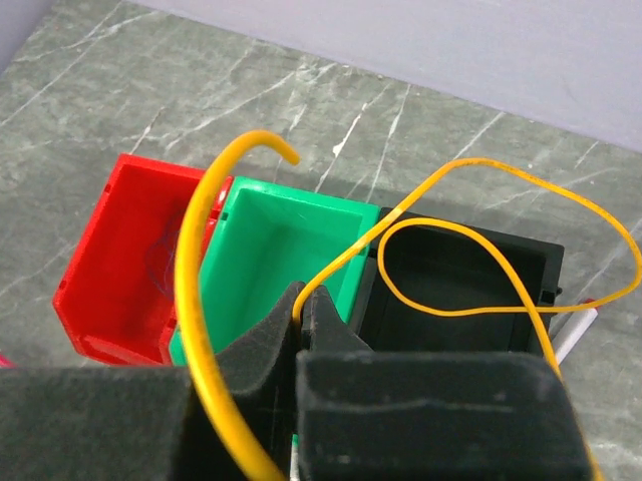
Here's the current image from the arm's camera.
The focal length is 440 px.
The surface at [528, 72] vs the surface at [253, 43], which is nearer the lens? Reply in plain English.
The surface at [528, 72] is closer.

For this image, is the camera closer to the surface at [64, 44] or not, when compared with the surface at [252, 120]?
no

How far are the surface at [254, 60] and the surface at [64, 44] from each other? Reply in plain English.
292 millimeters

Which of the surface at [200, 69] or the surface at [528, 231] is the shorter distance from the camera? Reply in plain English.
The surface at [528, 231] is in front.

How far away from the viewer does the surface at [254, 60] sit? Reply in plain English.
Approximately 485 millimeters.

